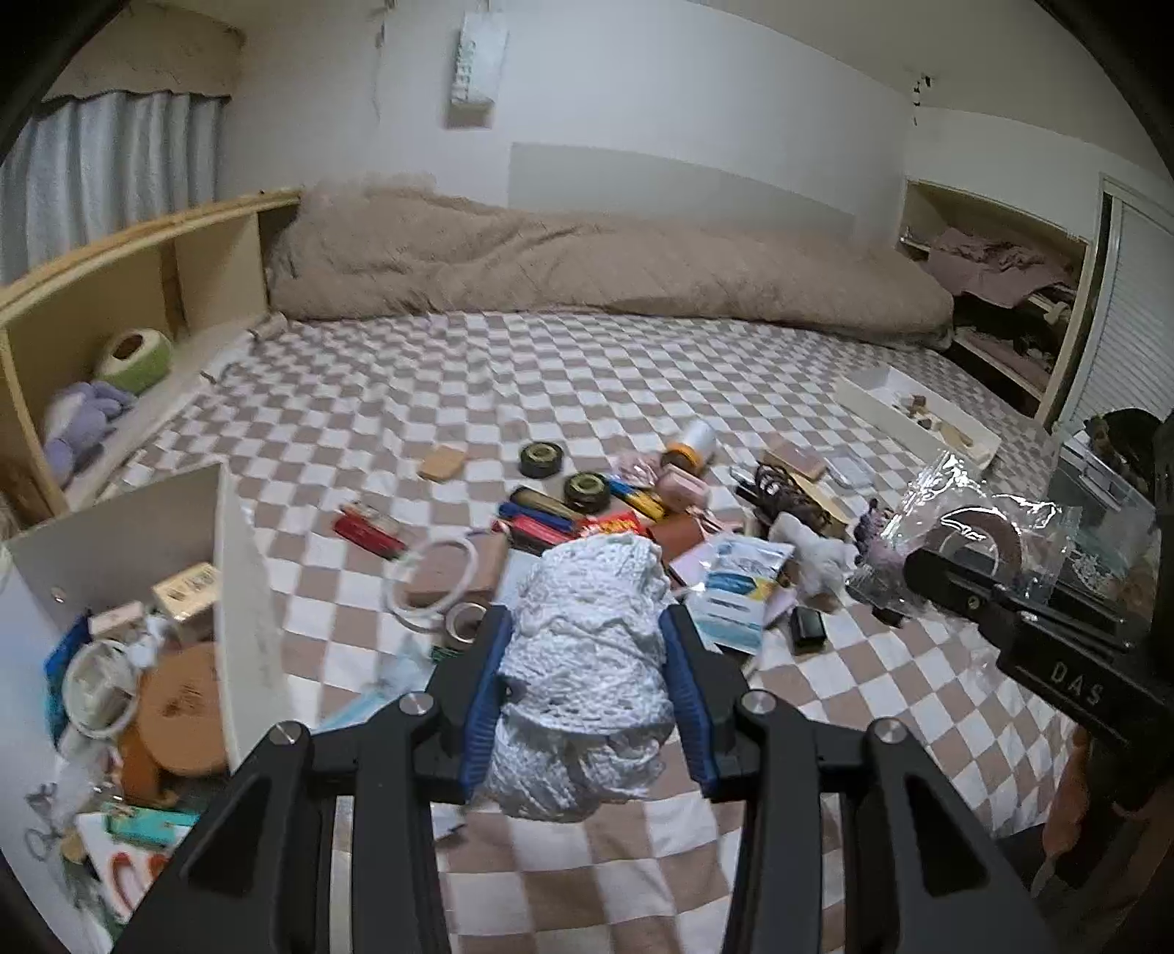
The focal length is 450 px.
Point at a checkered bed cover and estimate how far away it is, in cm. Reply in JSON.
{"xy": [332, 412], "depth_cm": 53.0}
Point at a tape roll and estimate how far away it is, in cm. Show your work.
Location: (585, 492)
Edges: (563, 493), (610, 493)
Apparent size = 610 − 563 = 47 px
True size ≈ 4.6 cm
Depth = focal length × true size ÷ apparent size = 450 × 4.6 ÷ 47 = 44.0 cm
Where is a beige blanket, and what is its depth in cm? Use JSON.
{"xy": [360, 253], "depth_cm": 76.3}
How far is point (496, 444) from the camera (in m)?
0.523
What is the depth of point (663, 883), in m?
0.179
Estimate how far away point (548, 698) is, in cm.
8.9
